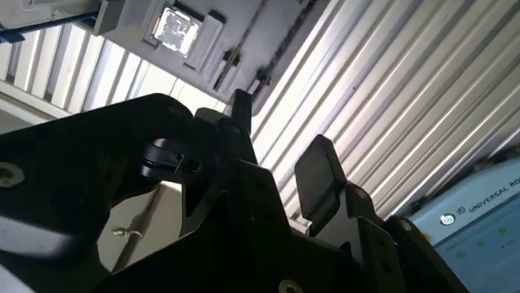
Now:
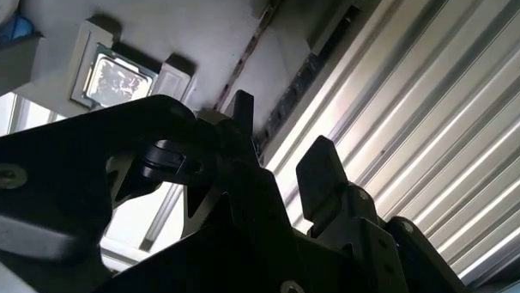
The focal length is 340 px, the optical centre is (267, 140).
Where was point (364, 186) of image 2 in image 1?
[341, 110]
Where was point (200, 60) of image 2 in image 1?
[229, 15]
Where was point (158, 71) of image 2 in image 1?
[202, 20]
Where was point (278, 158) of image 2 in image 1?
[281, 86]
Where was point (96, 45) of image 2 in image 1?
[164, 2]
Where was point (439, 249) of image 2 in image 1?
[399, 164]
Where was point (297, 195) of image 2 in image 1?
[293, 117]
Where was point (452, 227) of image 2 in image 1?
[407, 145]
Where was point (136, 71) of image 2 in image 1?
[188, 20]
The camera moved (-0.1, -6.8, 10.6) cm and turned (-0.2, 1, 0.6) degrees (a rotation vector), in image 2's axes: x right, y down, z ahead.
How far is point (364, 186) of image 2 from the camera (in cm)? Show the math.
Same point in image 1: (341, 110)
Lens distortion: small
Corrected for the turn = (341, 110) rotated by (0.2, -1, -0.6) degrees = (335, 108)
Parallax in y = 108 - 186 = -78 px
Pixels from centre = 108 - 140 = -32 px
Depth = (focal length * move down - pixels from centre * move ahead) / parallax = (340 * (-6.8) - (-32) * 10.6) / (-78) = (-2312 - (-339.2)) / (-78) = -1972.8 / (-78) = 25.3 cm
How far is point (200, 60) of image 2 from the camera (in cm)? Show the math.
Same point in image 1: (229, 15)
Lens distortion: small
Corrected for the turn = (229, 15) rotated by (0.2, -1, -0.6) degrees = (222, 14)
Parallax in y = 14 - 60 = -46 px
Pixels from centre = 14 - 140 = -126 px
Depth = (focal length * move down - pixels from centre * move ahead) / parallax = (340 * (-6.8) - (-126) * 10.6) / (-46) = (-2312 - (-1335.6)) / (-46) = -976.4 / (-46) = 21.2 cm
